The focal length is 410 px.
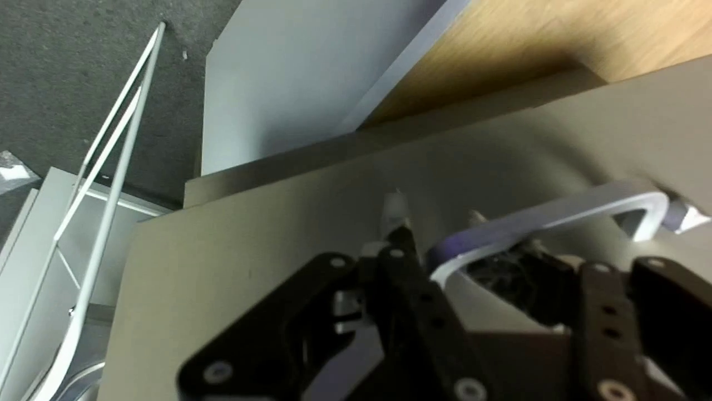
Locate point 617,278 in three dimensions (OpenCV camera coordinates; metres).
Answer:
(0.072, 0.021, 0.113)

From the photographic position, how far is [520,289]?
11.3 cm

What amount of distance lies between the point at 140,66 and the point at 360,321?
142.0 cm

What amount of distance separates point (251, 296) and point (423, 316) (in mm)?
156

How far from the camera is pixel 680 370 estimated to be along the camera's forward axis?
0.321 ft

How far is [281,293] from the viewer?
0.347 ft

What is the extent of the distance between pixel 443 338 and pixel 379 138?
303 millimetres

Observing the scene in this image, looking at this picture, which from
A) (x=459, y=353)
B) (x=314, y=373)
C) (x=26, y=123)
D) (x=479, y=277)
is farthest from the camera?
(x=26, y=123)

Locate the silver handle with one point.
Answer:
(568,219)

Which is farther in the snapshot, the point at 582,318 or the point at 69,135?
the point at 69,135

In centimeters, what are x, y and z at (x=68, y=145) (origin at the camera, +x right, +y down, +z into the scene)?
(-101.9, -19.8, 143.3)

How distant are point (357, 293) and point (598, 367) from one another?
0.063 m

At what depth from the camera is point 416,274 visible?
0.370ft

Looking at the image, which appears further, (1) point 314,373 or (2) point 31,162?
(2) point 31,162

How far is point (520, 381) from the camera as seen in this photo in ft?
0.266

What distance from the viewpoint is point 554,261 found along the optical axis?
0.405 ft

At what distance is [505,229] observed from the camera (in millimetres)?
146

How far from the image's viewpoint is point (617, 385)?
0.070 metres
